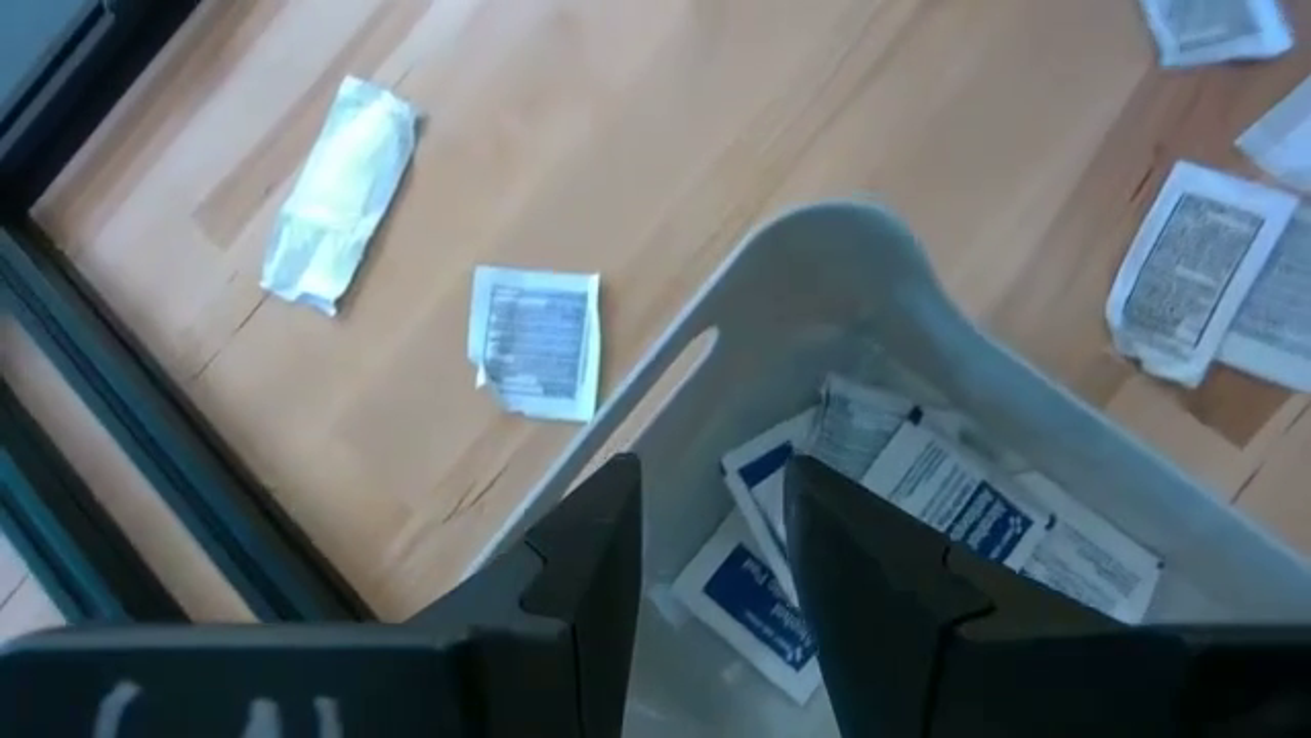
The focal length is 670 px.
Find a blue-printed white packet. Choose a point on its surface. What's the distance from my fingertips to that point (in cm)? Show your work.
Where the fingertips would meet: pixel (721, 491), depth ≈ 11.0 cm
Blue-printed white packet: pixel (926, 474), depth ≈ 19.4 cm
Forward = object depth − fingertip depth = 19.4 − 11.0 = 8.4 cm
Right of the fingertips ≈ 6.8 cm
Down from the fingertips ≈ 1.0 cm
Total distance = √(forward² + right² + down²) = √(8.4² + 6.8² + 1.0²) = 10.9 cm
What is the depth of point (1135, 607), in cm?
18.3
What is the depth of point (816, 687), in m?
0.20
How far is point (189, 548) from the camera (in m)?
0.25
